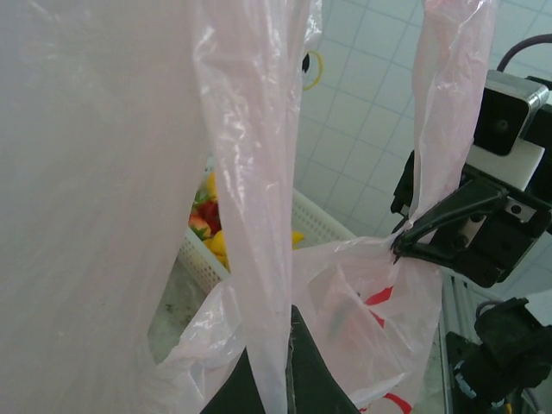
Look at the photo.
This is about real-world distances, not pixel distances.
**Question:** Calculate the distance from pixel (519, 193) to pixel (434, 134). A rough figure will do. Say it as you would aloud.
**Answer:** ten centimetres

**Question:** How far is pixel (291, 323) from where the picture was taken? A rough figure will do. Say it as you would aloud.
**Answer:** eight centimetres

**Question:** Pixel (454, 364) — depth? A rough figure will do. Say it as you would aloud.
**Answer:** fifty-two centimetres

